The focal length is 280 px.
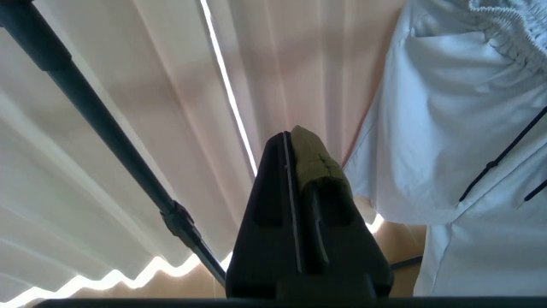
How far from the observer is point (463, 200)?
1.360 feet

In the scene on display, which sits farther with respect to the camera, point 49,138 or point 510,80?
point 49,138

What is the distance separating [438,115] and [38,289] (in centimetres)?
146.5

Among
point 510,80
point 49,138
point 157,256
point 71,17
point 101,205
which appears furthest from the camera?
point 157,256

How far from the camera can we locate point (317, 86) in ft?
1.994

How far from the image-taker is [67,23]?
433 millimetres

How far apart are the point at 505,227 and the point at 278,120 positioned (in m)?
0.470

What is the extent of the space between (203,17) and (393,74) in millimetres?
357

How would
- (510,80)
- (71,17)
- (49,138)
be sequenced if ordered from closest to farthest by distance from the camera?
(510,80)
(71,17)
(49,138)

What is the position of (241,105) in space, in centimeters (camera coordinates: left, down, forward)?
(6.3, -10.5, 61.1)

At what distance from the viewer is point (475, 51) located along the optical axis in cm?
35.1

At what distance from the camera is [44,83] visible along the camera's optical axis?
0.504 m

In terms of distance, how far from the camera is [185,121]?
0.640 metres

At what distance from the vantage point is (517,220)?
1.172 ft

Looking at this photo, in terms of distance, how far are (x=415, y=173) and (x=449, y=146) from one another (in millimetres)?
91

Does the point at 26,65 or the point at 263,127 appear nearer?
the point at 26,65

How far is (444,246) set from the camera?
0.577m

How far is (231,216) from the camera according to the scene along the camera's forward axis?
0.997m

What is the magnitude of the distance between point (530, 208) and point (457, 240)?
22.4cm

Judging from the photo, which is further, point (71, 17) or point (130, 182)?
point (130, 182)

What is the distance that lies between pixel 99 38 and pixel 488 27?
57.0cm

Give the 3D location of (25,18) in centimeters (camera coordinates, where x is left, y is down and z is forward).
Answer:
(15.1, -8.3, 17.1)

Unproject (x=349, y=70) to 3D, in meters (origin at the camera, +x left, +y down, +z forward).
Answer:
(-0.183, -0.189, 0.632)
